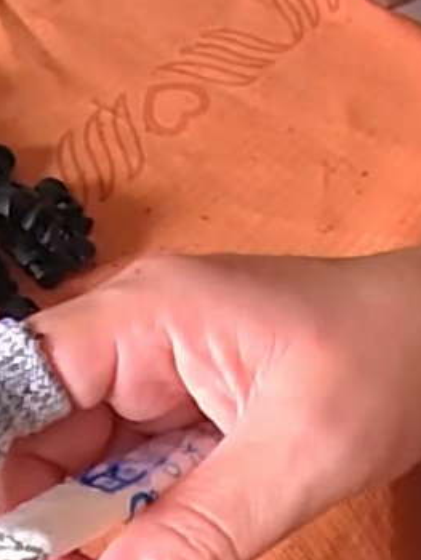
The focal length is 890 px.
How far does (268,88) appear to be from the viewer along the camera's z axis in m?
0.408

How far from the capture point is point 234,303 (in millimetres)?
183

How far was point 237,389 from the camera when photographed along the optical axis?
0.595ft

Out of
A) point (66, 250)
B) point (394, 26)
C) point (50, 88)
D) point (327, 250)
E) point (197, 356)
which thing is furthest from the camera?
point (394, 26)

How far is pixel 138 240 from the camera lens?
1.117 ft

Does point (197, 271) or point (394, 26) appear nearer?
point (197, 271)

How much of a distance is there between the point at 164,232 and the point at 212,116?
73 mm

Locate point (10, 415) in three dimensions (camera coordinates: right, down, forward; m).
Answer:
(-0.039, 0.026, 0.173)

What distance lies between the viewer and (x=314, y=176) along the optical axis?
37.5cm

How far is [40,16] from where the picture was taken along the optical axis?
0.422 metres

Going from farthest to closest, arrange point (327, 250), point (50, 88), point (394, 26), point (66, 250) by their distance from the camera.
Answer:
point (394, 26) → point (50, 88) → point (327, 250) → point (66, 250)

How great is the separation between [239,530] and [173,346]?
3.8cm

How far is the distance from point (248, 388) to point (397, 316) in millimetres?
35

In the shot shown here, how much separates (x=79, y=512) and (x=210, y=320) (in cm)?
4.5

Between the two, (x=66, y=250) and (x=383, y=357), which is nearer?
(x=383, y=357)

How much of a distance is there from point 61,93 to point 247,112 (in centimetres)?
8.3

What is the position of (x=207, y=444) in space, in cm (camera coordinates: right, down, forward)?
(-0.1, 3.6, 19.5)

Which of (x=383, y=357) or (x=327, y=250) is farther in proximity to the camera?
(x=327, y=250)

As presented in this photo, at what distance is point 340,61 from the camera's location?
1.399ft

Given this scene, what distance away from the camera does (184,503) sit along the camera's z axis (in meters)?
0.169

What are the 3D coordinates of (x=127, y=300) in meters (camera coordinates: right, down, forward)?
(-0.017, 0.004, 0.181)

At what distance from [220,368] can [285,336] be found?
1.5cm

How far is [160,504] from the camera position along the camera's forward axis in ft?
0.562
